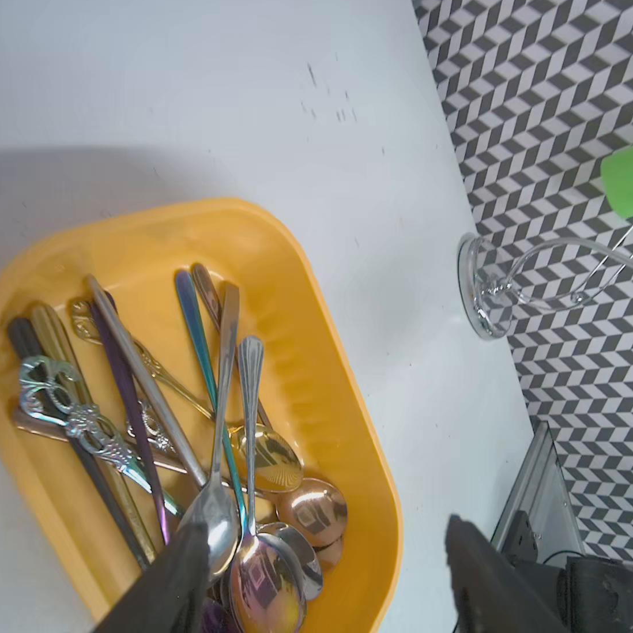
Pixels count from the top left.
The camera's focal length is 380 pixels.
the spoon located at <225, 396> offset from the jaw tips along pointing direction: 14.0 centimeters
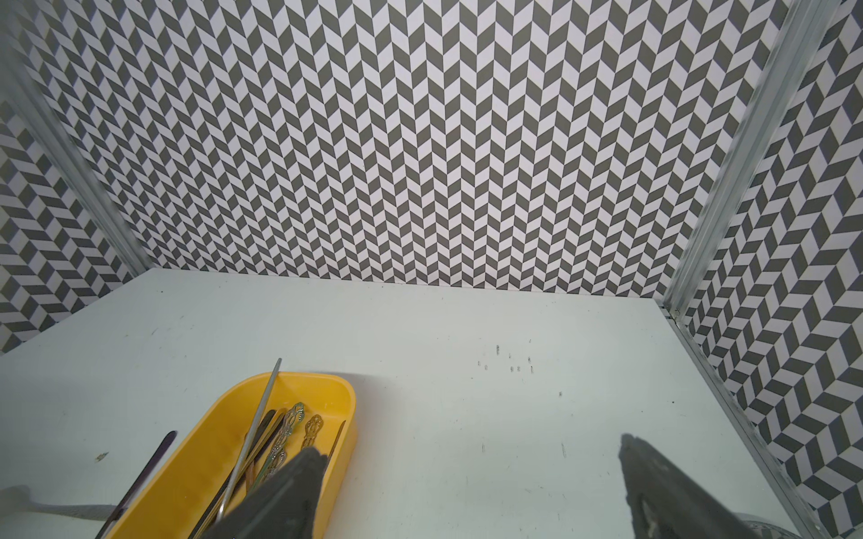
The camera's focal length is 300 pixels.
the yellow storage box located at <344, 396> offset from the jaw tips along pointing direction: 21.3 centimeters
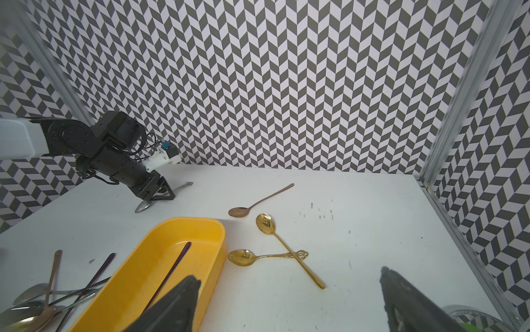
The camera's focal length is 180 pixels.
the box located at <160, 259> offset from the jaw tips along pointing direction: 20.7 centimeters
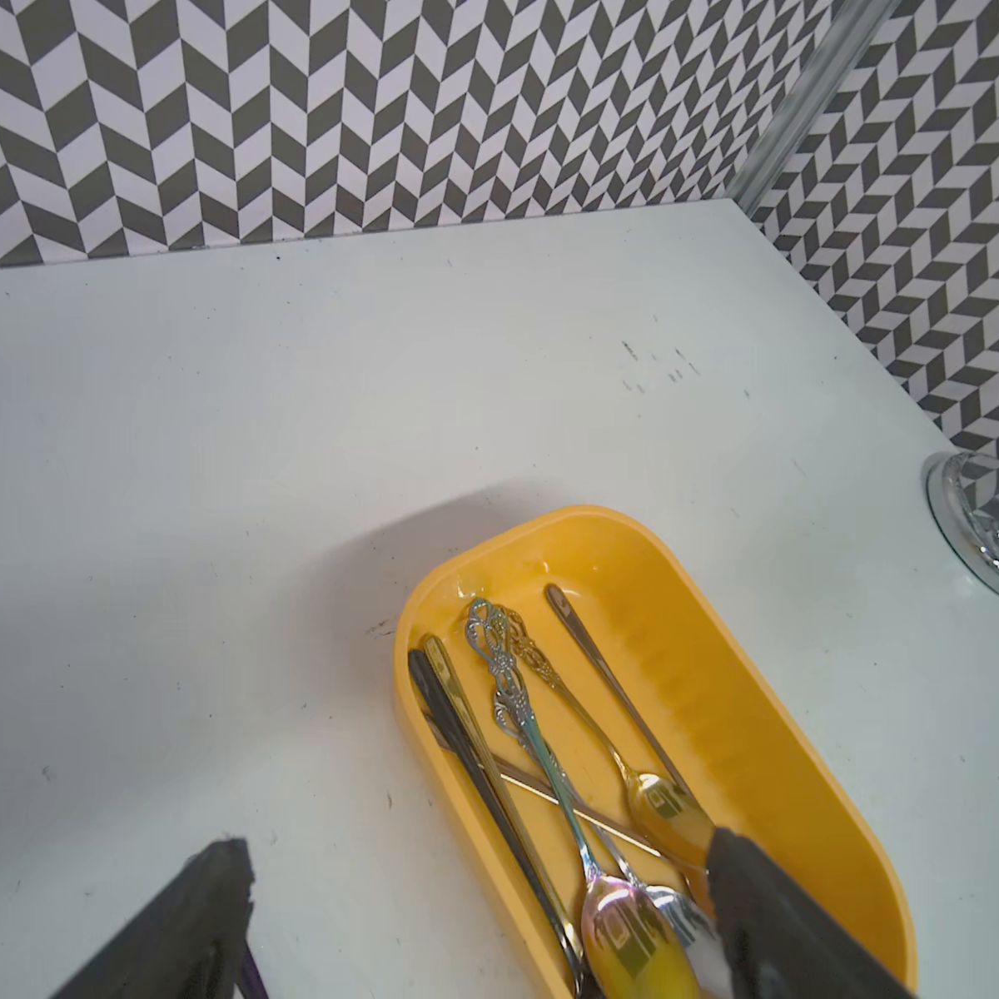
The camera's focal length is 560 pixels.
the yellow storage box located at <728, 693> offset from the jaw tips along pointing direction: 16.4 centimeters
